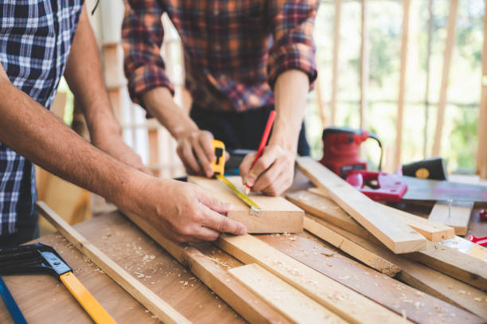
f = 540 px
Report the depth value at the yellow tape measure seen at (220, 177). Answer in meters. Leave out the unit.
1.205
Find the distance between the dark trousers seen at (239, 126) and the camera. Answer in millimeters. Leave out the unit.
1537
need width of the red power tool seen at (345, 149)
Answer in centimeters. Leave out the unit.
14.3
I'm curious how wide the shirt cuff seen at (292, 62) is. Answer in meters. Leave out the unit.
0.119
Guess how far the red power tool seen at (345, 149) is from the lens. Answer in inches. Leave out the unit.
51.3
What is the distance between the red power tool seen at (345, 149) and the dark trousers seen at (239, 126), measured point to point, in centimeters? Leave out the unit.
35.6
